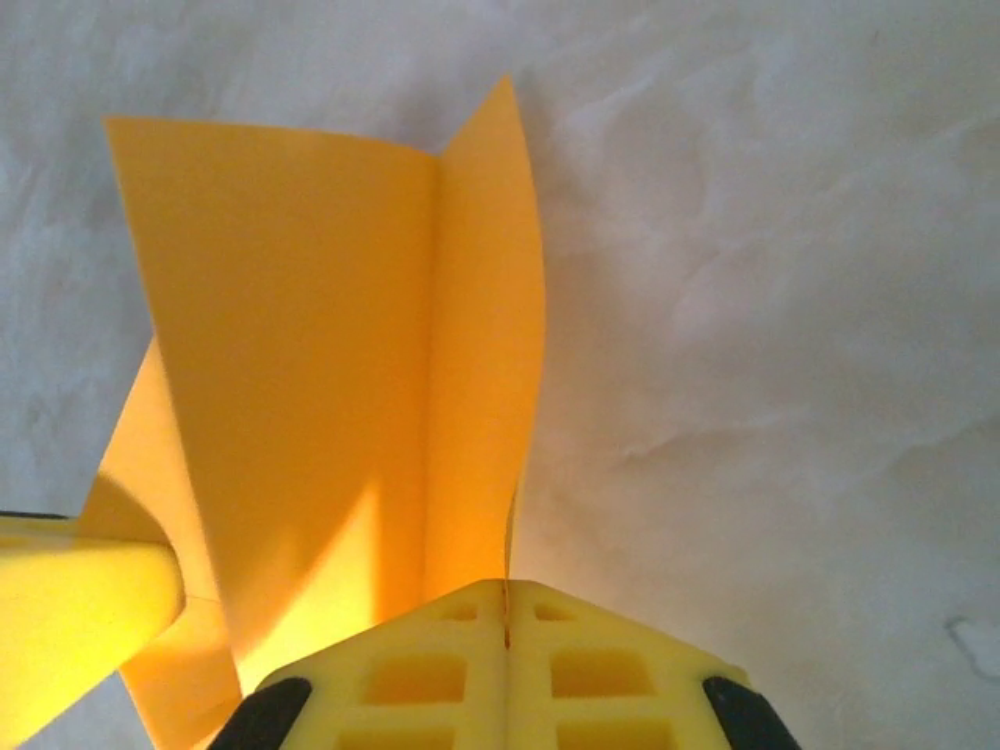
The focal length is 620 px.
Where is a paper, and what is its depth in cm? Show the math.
Position in the image: (332, 421)
Endpoints: (142, 371), (535, 396)
Apparent span = sqrt((535 - 142)^2 + (396 - 371)^2) = 394 px
True span: about 7.7 cm
Distance from the camera = focal length * true span / apparent span = 620 * 7.7 / 394 = 12.1 cm
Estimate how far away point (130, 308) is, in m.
0.206
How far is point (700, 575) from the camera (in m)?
0.099
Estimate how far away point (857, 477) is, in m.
0.088
